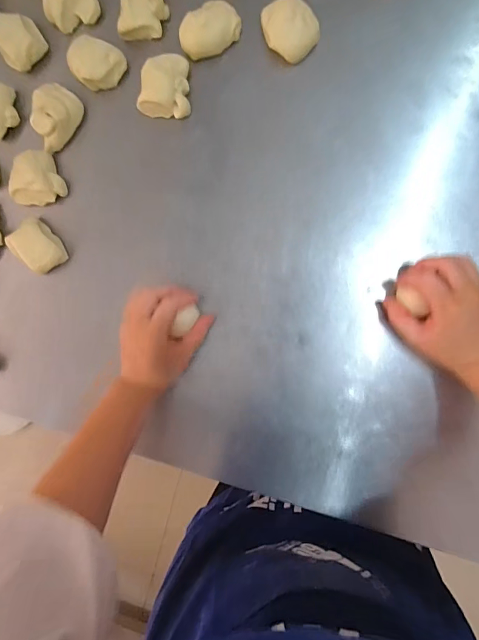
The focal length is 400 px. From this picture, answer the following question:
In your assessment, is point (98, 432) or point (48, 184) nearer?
point (98, 432)

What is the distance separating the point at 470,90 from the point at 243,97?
26.0 centimetres

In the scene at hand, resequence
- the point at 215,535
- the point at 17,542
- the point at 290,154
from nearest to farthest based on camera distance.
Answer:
the point at 17,542, the point at 290,154, the point at 215,535

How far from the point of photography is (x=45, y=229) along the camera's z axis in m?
0.50

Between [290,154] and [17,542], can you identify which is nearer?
[17,542]

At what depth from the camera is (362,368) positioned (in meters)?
0.48

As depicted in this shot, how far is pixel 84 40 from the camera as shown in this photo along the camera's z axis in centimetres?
47.3

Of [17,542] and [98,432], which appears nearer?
[17,542]

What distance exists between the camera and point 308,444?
0.50 m

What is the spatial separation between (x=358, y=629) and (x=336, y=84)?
1.860 ft

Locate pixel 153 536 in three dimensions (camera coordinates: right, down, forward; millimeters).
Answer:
(-277, 693, 1280)

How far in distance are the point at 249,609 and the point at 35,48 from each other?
681mm

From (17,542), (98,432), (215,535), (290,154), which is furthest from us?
(215,535)

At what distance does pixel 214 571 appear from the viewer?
0.47 m

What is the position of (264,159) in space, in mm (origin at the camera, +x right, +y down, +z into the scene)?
(31, -195, 486)

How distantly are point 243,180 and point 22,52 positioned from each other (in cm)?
31.1

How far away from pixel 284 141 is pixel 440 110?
0.18m

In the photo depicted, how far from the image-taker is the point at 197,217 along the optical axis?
0.51 meters

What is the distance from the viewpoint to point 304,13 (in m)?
0.45

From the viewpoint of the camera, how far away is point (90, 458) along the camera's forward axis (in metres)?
0.41

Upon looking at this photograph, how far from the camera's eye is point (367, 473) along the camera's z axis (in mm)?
488

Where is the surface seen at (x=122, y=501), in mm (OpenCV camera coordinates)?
(-363, 560, 1234)

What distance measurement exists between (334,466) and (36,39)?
2.106 feet
